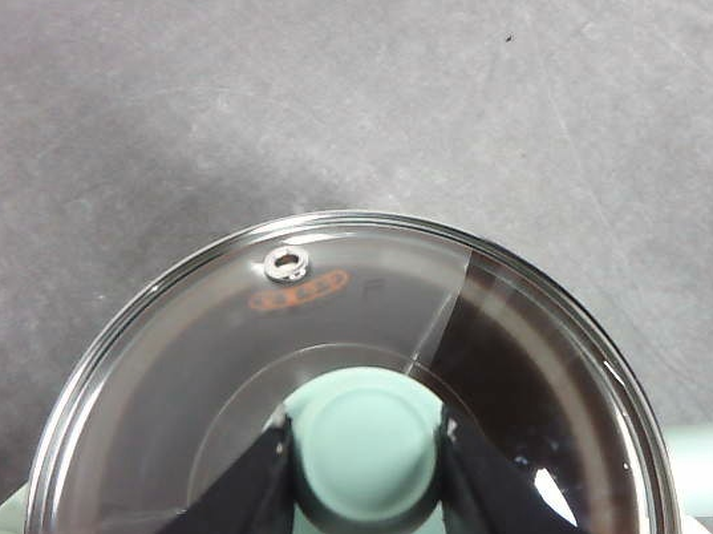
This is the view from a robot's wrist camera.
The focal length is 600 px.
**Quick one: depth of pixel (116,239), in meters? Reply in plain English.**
From the lens, pixel (116,239) is about 0.339 meters away.

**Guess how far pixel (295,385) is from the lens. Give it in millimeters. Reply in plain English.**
The estimated depth of pixel (295,385) from the camera is 187 millimeters.

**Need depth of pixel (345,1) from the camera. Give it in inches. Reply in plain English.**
The depth of pixel (345,1) is 16.3 inches.

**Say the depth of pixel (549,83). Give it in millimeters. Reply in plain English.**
From where the picture was taken, pixel (549,83) is about 393 millimeters away.

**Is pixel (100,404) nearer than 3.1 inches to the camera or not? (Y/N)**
N

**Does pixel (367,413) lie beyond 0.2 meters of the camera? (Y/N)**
N

